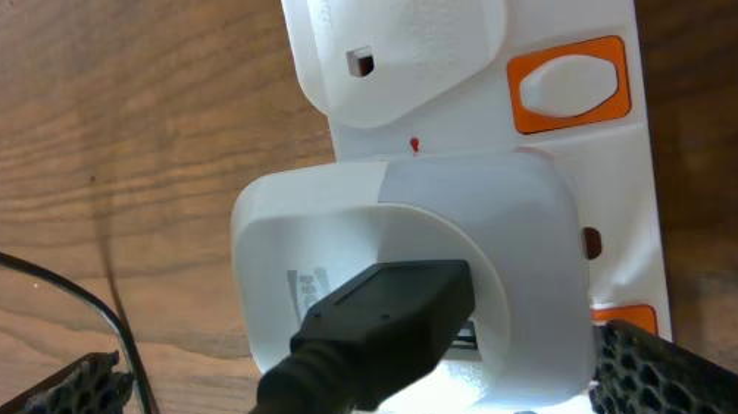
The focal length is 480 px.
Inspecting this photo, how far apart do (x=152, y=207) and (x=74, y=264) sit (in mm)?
65

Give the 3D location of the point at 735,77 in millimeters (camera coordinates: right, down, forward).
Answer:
(75, -27, 102)

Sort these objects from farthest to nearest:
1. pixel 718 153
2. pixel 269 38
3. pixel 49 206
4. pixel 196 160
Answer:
pixel 49 206, pixel 196 160, pixel 269 38, pixel 718 153

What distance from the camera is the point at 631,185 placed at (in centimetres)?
9.6

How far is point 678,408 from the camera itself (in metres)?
0.071

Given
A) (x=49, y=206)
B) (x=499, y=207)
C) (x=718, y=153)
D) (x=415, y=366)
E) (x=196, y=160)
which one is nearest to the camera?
(x=415, y=366)

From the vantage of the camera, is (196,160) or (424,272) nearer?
(424,272)

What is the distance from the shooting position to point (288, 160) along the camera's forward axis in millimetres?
151

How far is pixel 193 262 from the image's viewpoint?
0.178 m

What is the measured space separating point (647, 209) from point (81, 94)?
0.644 feet

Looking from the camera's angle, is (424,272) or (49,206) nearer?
(424,272)

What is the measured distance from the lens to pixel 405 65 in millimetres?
100

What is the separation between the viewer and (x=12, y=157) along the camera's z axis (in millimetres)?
213

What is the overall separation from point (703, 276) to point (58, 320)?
0.262 meters

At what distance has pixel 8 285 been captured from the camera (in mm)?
241

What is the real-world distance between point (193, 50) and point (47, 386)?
11.6 centimetres

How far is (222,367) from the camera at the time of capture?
0.185m

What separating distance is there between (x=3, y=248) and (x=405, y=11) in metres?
0.248

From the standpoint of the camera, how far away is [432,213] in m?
0.073

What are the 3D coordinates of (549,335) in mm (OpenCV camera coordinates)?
(27, 19, 73)

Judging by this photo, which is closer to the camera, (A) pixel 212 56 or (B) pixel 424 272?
(B) pixel 424 272

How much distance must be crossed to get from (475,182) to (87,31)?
17.2cm

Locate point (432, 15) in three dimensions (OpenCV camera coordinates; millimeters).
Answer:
(12, -38, 95)
